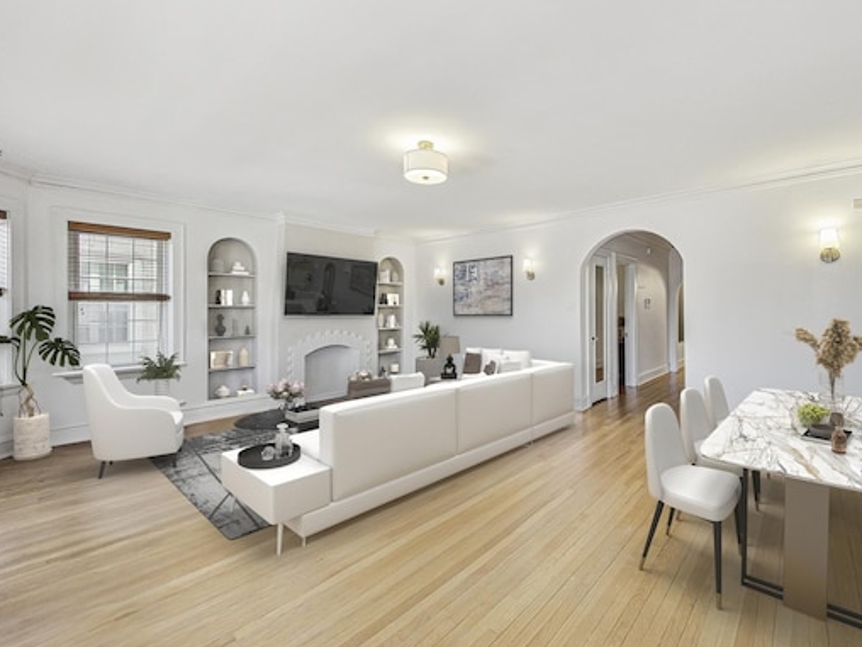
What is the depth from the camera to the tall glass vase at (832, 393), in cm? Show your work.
Edge pixels: (828, 371), (828, 409)
True size across the view ≈ 22.8 cm
Apparent size = 409 − 371 = 38 px
Focal length ≈ 420 px
Depth = focal length × true size ÷ apparent size = 420 × 22.8 ÷ 38 = 252.0 cm
